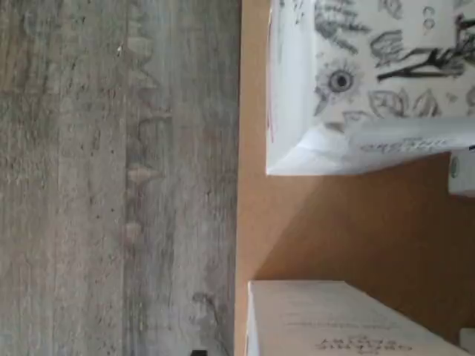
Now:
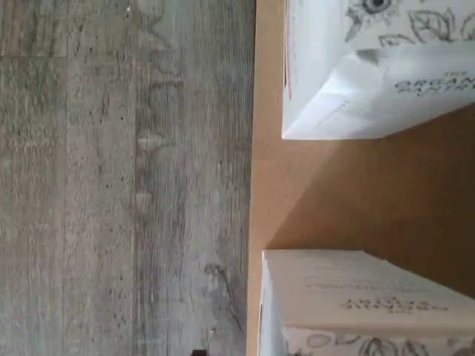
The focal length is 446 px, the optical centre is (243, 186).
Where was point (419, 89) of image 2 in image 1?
[382, 150]
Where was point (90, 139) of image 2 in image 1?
[82, 171]
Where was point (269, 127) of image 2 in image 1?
[254, 163]
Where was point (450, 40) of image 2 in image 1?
[404, 116]
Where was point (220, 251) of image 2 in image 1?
[207, 280]
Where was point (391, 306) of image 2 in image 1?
[361, 346]
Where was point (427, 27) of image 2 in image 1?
[384, 104]
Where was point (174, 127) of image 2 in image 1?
[163, 160]
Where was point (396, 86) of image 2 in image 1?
[361, 148]
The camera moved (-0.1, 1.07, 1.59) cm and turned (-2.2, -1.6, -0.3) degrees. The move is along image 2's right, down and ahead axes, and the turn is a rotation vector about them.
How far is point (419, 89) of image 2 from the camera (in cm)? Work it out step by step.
Match in image 1: (382, 150)
Lens distortion: small
With the camera's turn undone = (382, 150) rotated by (2.2, 1.6, 0.3) degrees = (397, 133)
Disparity in y = 133 − 89 = 44 px
Pixels from centre = 133 − 186 = -53 px
Depth = (focal length × move down − pixels from centre × move ahead) ÷ disparity = (446 × 1.07 − (-53) × 1.59) ÷ 44 = (477.22 − (-84.27)) ÷ 44 = 561.49 ÷ 44 = 12.8 cm
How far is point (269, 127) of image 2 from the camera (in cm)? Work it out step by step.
Match in image 1: (254, 163)
Lens distortion: small
With the camera's turn undone = (254, 163) rotated by (2.2, 1.6, 0.3) degrees = (267, 146)
Disparity in y = 146 − 127 = 19 px
Pixels from centre = 146 − 186 = -40 px
Depth = (focal length × move down − pixels from centre × move ahead) ÷ disparity = (446 × 1.07 − (-40) × 1.59) ÷ 19 = (477.22 − (-63.6)) ÷ 19 = 540.82 ÷ 19 = 28.5 cm
